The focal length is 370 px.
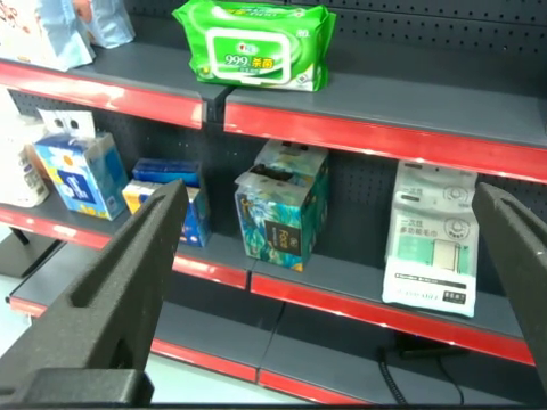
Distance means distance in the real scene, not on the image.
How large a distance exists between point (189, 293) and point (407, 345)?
640 millimetres

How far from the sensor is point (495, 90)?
1.710 feet

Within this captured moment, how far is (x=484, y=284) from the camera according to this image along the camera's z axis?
28.88 inches

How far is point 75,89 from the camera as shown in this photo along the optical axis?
1.936ft

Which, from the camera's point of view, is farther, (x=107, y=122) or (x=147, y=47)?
(x=107, y=122)

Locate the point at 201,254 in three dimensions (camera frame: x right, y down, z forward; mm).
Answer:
(-150, 106, 809)

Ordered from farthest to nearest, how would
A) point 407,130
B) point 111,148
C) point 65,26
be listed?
point 111,148
point 65,26
point 407,130

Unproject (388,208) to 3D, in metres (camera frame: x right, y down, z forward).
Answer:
(0.274, 0.010, 0.865)

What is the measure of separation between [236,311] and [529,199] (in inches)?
31.24

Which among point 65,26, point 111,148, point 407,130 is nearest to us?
point 407,130

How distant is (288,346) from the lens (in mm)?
996

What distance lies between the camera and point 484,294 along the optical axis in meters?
0.71

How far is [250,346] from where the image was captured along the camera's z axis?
1.00m

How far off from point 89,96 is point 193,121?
0.581 ft

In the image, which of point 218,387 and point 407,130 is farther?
point 218,387

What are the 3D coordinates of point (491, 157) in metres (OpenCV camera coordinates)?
(0.265, -0.057, 0.430)

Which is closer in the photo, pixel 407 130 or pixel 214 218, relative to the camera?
pixel 407 130

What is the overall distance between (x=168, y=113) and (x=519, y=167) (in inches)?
18.33

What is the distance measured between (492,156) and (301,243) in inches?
14.62

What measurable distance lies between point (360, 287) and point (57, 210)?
723 mm

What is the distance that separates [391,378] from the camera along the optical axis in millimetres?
924

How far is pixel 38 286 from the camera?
1179 millimetres

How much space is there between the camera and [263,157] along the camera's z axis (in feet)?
2.40
